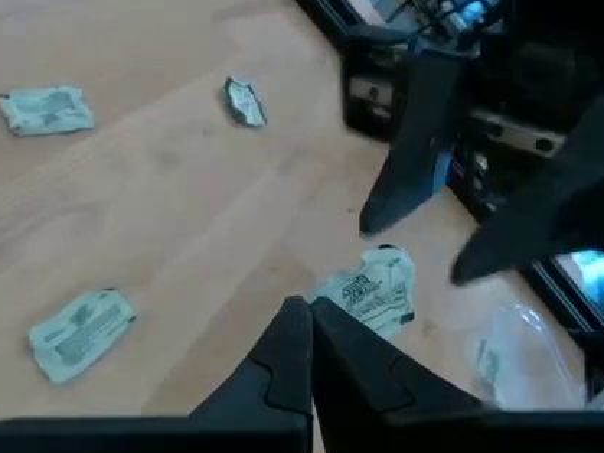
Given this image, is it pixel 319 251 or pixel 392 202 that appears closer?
pixel 392 202

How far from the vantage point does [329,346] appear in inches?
3.20

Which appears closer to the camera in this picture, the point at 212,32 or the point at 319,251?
the point at 319,251

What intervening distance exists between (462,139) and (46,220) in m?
0.223

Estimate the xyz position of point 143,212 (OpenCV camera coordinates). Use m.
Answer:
(-0.104, -0.009, 0.299)

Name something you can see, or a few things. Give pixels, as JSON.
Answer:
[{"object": "Truvia sachet", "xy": [374, 289]}]

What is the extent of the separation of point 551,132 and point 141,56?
293 mm

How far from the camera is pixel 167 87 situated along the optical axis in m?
0.360

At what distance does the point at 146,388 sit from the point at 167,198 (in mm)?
127

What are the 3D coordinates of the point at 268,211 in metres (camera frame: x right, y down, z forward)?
(-0.027, -0.012, 0.375)

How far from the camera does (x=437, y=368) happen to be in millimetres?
431

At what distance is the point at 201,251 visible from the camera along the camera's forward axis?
0.316m

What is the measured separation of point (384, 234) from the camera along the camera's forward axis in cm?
46.7

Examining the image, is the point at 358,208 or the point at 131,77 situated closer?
the point at 131,77

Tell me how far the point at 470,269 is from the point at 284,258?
225 millimetres

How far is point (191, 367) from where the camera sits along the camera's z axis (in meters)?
0.275

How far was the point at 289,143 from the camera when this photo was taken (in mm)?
431

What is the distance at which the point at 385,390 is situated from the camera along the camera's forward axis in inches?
2.55
